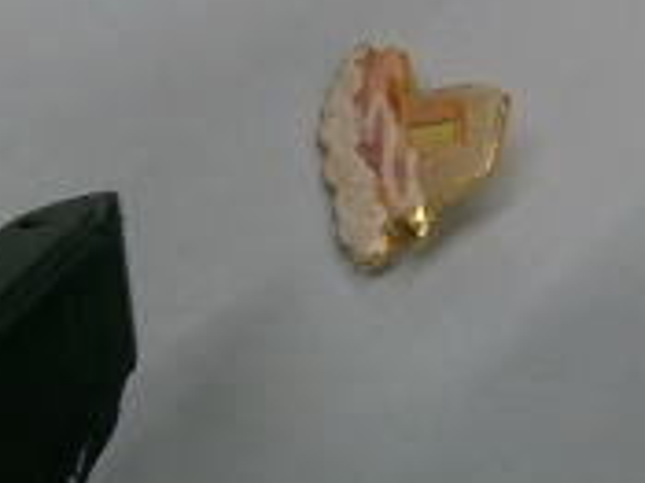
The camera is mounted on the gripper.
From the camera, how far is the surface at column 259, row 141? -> 13.6 cm
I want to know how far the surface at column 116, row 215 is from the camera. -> 8.8 cm
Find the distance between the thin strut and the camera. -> not in frame
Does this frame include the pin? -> yes
